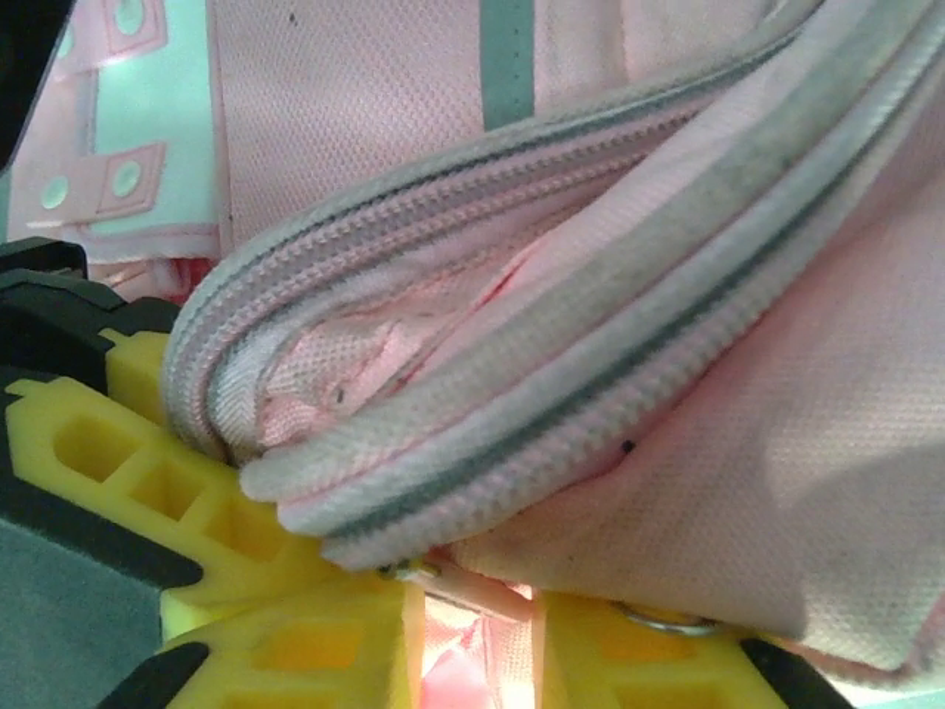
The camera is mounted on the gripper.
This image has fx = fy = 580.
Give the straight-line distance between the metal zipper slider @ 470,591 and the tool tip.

about 15 millimetres

